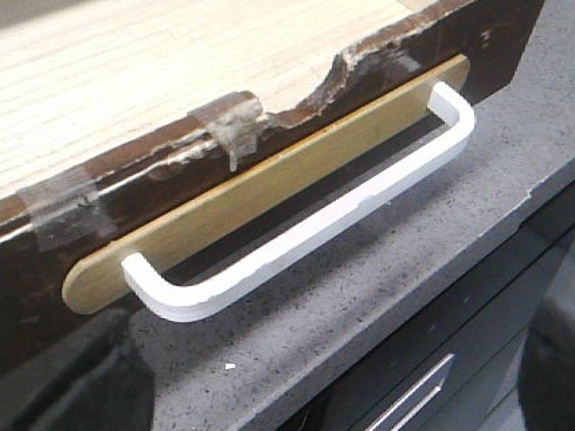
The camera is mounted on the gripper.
Prompt: depth from camera for the white bar handle at (x=315, y=220)
Report lengths in centimetres.
Response: 24.2

Prompt: What's the distance to the drawer at (x=247, y=175) from the camera position? Report lengths in centimetres.
Response: 24.2

Prompt: What's the distance from my viewpoint to the light wooden backing strip at (x=261, y=200)? Report lengths in centimetres.
Response: 25.6

